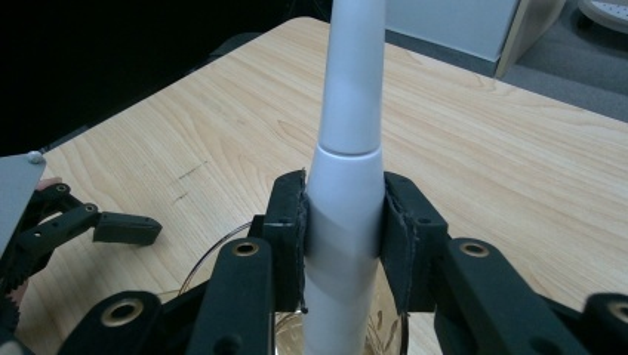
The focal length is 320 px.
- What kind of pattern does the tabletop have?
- The tabletop has a light wood-grain pattern.
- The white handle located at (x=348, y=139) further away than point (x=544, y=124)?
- No.
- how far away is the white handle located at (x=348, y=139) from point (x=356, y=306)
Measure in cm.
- Roughly 5.5 cm.
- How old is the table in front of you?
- I can't tell the table's age from this photo.
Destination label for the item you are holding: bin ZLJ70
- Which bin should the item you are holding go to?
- Bin ZLJ70
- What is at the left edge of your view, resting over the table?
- It's part of another black robotic gripper, with a jointed finger.
